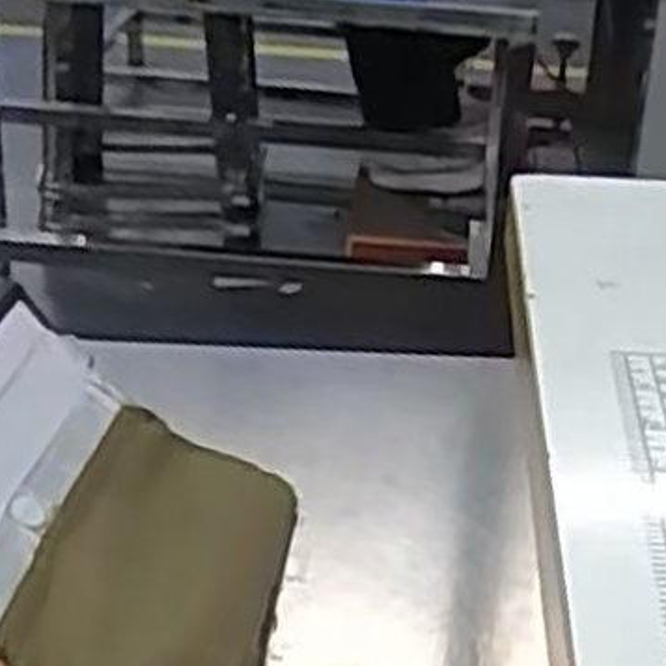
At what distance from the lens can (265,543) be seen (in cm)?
80.4

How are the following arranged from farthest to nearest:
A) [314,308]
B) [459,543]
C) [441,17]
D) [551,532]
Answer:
[314,308] > [441,17] > [459,543] > [551,532]

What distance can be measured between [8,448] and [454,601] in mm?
258

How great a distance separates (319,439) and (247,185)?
1414 mm

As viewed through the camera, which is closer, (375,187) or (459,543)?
(459,543)

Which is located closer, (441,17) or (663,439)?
(663,439)

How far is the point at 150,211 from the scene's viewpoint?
2388 mm

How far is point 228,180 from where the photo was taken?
7.708ft

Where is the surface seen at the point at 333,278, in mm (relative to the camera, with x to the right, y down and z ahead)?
(1, -70, 1779)

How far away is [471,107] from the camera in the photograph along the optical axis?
8.378ft

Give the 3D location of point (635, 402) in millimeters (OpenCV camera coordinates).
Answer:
(103, 24, 463)

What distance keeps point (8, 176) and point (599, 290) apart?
72.75 inches

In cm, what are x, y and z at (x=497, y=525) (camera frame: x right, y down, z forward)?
(10.0, 11.7, 83.7)

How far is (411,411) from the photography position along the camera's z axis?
0.98 meters

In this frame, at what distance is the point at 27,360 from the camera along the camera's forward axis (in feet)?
2.58

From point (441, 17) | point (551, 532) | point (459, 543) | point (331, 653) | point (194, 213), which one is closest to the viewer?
point (551, 532)

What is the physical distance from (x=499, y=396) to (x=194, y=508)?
255 millimetres

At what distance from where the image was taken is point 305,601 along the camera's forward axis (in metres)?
0.78

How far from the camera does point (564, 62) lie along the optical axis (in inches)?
108.96

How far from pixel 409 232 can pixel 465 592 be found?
1.61 m

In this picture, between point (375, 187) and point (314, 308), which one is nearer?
point (314, 308)

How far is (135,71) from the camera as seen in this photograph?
2894 mm

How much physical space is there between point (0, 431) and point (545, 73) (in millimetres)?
2248
